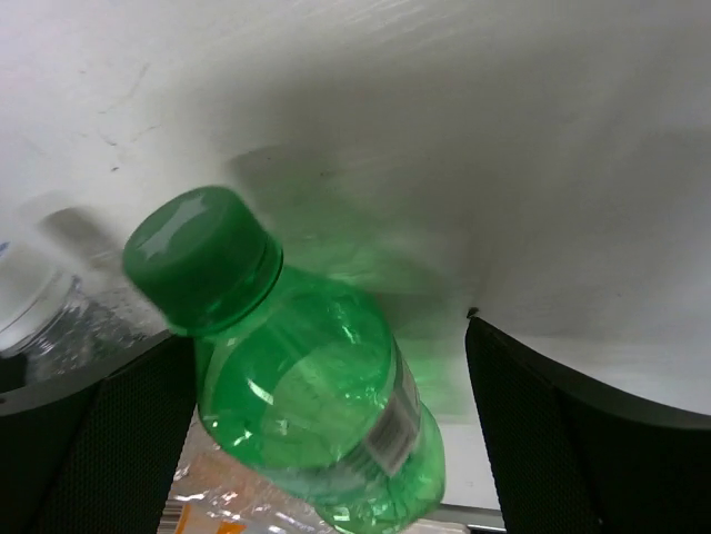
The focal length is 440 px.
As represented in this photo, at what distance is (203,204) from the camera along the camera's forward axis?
0.103 metres

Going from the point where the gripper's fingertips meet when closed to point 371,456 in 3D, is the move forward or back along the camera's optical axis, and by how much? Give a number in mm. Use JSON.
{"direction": "back", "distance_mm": 29}

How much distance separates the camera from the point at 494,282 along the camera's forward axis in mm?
129

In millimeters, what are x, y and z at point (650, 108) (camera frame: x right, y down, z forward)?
(56, -31, 82)

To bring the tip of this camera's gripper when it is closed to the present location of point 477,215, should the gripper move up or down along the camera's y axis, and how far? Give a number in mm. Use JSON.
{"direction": "up", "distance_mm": 31}

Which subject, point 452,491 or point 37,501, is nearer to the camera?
point 37,501

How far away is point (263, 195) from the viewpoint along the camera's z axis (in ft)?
0.399

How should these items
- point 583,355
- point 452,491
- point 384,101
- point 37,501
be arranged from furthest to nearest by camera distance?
1. point 452,491
2. point 583,355
3. point 384,101
4. point 37,501

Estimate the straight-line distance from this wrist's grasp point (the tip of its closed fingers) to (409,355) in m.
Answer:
0.039

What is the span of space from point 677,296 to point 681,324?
14 mm

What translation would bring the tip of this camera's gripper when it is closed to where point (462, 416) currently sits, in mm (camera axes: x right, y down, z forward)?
(58, 52, 59)

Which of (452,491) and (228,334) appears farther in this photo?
(452,491)

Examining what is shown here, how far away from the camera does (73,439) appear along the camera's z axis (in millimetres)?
77

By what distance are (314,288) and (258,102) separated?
0.169ft

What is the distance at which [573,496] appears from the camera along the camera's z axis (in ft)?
0.237

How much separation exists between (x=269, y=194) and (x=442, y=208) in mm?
48

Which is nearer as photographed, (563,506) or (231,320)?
(563,506)

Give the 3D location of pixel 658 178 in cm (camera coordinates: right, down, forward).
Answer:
(6.5, -2.0, 9.3)

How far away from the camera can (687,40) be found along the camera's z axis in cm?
7.3

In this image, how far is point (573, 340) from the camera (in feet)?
0.470

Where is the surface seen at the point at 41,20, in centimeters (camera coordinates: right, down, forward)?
(-7.0, -5.6, 9.6)

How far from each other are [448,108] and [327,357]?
67 mm

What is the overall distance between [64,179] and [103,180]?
0.015m

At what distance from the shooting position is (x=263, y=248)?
0.341 feet

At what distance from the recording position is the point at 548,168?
9.6cm

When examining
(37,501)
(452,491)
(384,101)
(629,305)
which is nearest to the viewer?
(37,501)

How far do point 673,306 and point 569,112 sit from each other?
7.2 cm
